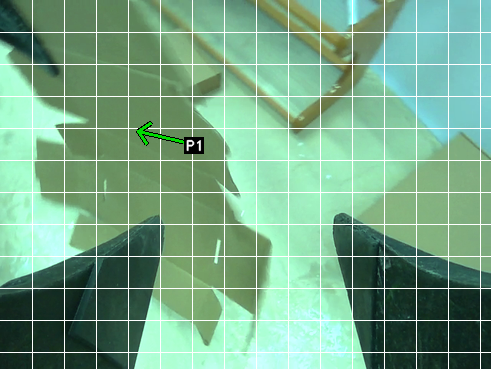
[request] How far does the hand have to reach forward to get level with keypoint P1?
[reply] ~4.6 inches.
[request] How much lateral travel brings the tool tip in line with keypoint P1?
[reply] Left: 3.7 inches.
